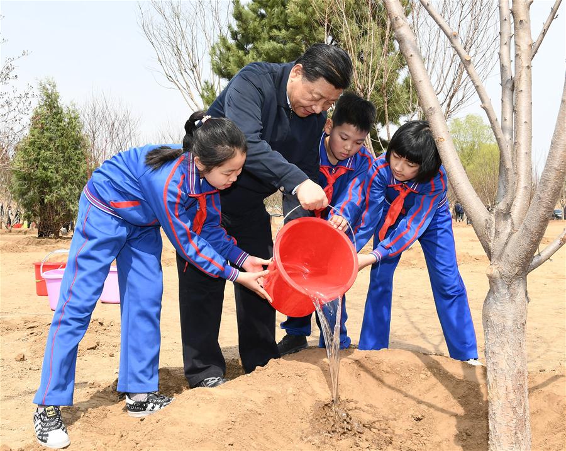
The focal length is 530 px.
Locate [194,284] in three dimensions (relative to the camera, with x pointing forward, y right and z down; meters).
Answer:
(3.06, -0.52, 0.34)

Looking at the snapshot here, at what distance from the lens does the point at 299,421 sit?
240cm

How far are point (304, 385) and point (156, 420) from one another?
0.75m

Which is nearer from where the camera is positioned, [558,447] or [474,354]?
[558,447]

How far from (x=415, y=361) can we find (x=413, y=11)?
729 cm

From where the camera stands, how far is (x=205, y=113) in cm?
284

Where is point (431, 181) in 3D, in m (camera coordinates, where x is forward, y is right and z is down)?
(3.25, 0.91, -0.27)

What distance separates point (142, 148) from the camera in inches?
108

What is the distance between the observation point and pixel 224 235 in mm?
2943

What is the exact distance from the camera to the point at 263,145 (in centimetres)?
259

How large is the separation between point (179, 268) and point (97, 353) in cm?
144

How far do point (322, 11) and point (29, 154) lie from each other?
837cm

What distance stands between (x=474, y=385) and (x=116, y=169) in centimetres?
213

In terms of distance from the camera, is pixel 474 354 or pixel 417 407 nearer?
pixel 417 407

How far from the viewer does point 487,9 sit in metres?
7.93

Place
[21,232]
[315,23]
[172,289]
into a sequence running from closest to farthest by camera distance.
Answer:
[172,289], [315,23], [21,232]

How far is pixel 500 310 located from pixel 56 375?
1.97m

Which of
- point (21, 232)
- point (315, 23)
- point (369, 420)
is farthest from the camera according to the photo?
point (21, 232)

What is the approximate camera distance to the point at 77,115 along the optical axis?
47.3 feet

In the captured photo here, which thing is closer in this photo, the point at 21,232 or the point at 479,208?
the point at 479,208

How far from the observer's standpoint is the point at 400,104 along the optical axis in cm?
1216

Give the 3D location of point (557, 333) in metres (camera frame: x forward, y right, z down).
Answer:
(4.67, 2.43, 0.96)

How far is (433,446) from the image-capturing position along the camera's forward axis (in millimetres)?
2283
